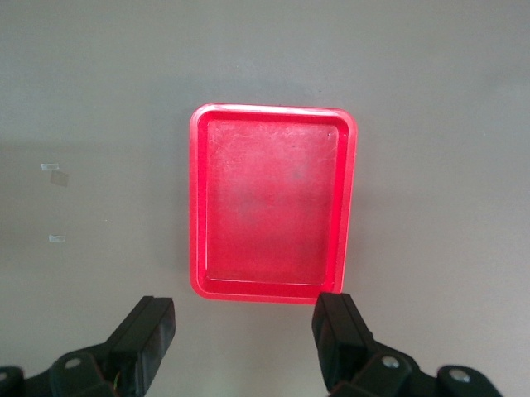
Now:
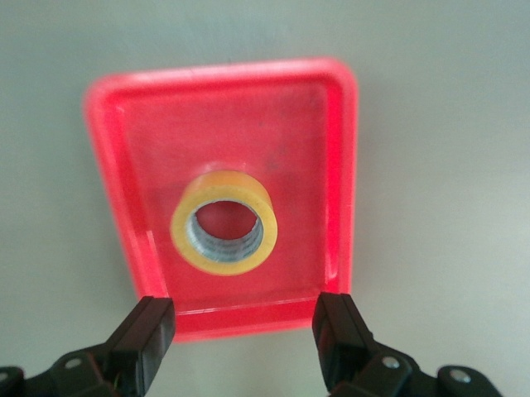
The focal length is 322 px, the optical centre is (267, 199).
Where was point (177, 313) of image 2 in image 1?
[211, 280]
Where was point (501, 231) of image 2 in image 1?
[465, 253]
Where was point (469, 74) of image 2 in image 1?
[434, 132]
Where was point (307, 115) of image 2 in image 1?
[324, 144]
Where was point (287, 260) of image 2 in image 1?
[299, 249]
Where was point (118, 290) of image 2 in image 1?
[173, 253]
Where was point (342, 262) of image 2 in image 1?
[339, 254]
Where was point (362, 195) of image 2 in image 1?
[358, 206]
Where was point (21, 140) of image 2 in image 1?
[144, 136]
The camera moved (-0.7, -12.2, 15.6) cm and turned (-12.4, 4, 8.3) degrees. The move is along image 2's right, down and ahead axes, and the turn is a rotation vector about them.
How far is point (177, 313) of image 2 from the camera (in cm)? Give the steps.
Same point in image 1: (211, 280)
Lens distortion: small
With the camera's turn undone = (211, 280) rotated by (12.4, -4, -8.3) degrees = (197, 218)
Parallax in y = 218 - 313 = -95 px
Pixels from centre = 218 - 199 = 19 px
Depth = (focal length * move down - pixels from centre * move ahead) / parallax = (322 * (-12.2) - 19 * 15.6) / (-95) = (-3928.4 - 296.4) / (-95) = -4224.8 / (-95) = 44.5 cm
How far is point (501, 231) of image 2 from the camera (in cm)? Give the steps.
Same point in image 1: (465, 253)
Lens distortion: small
With the camera's turn undone = (465, 253) rotated by (12.4, -4, -8.3) degrees = (435, 156)
Parallax in y = 156 - 231 = -75 px
Pixels from centre = 156 - 199 = -43 px
Depth = (focal length * move down - pixels from centre * move ahead) / parallax = (322 * (-12.2) - (-43) * 15.6) / (-75) = (-3928.4 - (-670.8)) / (-75) = -3257.6 / (-75) = 43.4 cm
